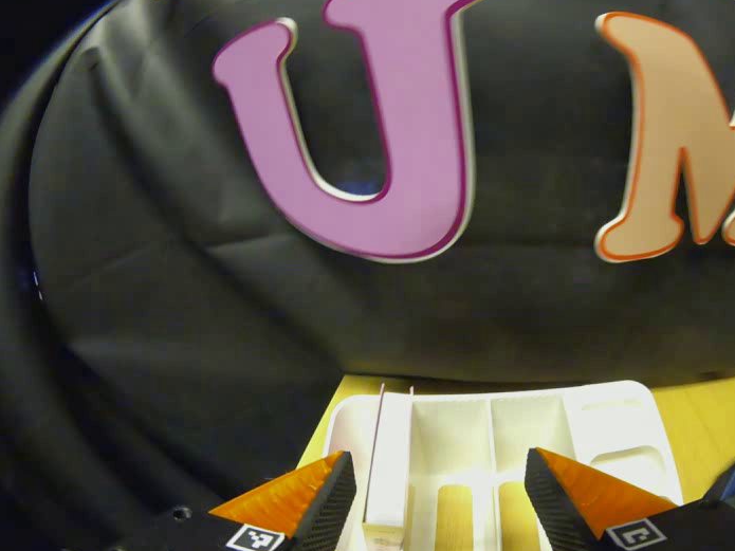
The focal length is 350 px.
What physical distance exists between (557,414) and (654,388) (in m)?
0.35

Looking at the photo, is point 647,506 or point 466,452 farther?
point 466,452

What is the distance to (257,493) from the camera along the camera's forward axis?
0.315 feet

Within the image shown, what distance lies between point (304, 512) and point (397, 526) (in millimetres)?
161

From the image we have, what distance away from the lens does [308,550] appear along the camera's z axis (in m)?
0.07

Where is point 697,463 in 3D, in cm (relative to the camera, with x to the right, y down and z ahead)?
(50.5, 33.8, 26.3)

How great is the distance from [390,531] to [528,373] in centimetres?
35.8

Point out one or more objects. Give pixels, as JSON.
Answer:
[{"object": "white plastic slotted bookshelf", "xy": [618, 427]}]

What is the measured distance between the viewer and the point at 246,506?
0.09m

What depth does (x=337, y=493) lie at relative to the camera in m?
0.11

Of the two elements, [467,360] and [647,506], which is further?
[467,360]

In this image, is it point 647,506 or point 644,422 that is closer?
point 647,506

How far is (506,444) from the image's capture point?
0.34 metres

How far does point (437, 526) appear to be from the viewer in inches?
12.83

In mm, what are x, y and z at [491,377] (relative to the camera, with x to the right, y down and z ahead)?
(186, 178, 481)

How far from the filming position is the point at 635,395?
0.893ft

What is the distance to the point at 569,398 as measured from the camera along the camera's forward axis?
301mm

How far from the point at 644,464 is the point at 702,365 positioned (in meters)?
0.35
